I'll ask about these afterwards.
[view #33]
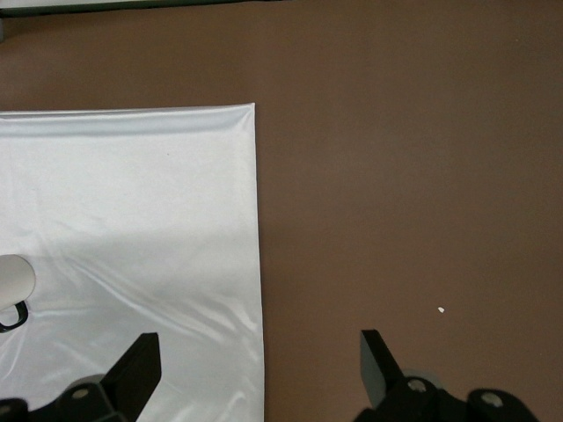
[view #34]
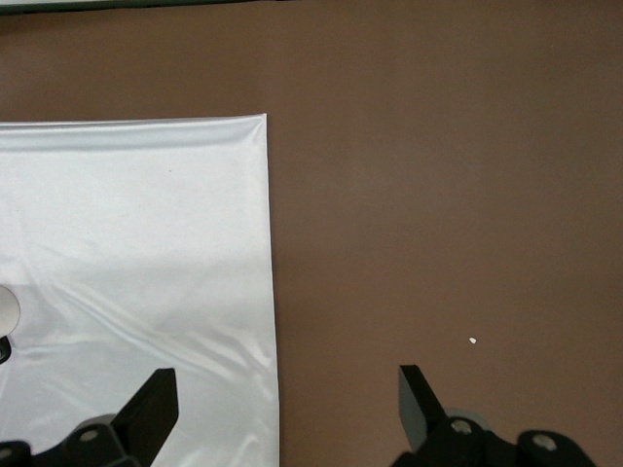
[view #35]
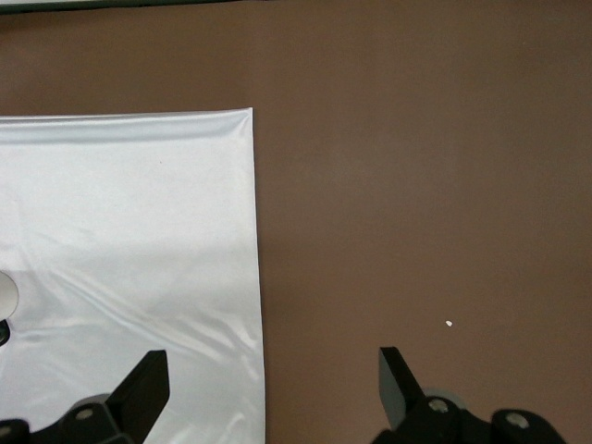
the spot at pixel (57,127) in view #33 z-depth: 58 centimetres.
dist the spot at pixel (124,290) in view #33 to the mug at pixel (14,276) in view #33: 18 centimetres.
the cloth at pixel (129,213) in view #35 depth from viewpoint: 57 centimetres.
